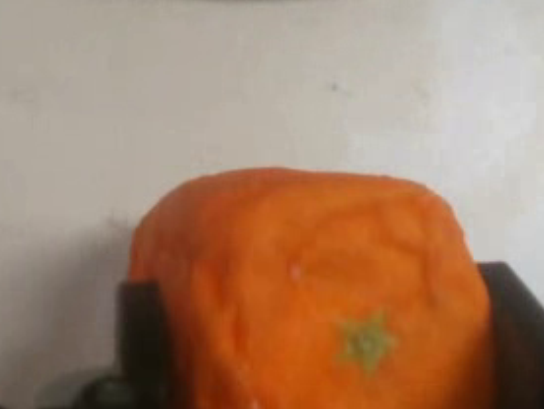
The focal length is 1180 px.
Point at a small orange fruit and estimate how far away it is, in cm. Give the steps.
Pixel: (323, 323)
Edges: (171, 329), (489, 329)
Apparent size = 489 - 171 = 318 px
Actual size ≈ 4.4 cm
Depth = focal length × actual size / apparent size = 1180 × 4.4 / 318 = 16.3 cm
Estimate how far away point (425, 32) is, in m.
0.283
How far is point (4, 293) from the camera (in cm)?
27.0
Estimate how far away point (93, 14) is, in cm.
28.1
